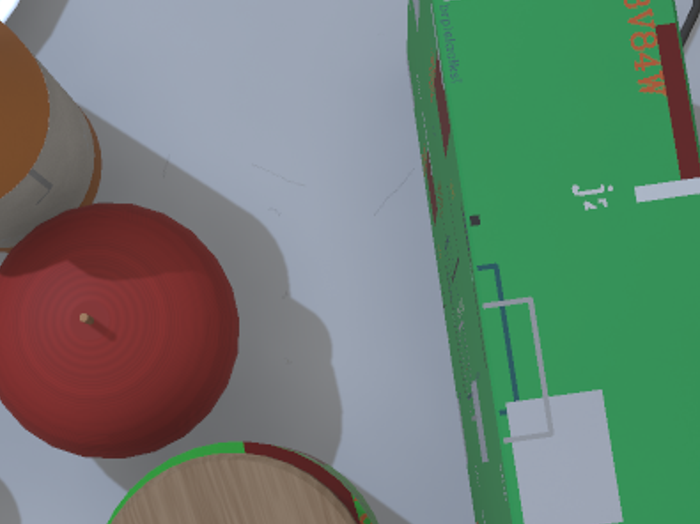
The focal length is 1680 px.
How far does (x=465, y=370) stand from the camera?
19.02 inches

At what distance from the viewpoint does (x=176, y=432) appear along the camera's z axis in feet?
1.712

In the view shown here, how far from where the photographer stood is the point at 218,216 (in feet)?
1.895

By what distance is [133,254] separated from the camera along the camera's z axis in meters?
0.507

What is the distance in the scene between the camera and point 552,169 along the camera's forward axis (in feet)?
1.244

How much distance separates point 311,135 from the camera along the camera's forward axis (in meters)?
0.580

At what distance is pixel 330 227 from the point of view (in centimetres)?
57.6

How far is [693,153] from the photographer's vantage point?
14.91 inches

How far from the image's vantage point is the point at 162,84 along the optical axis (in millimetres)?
584
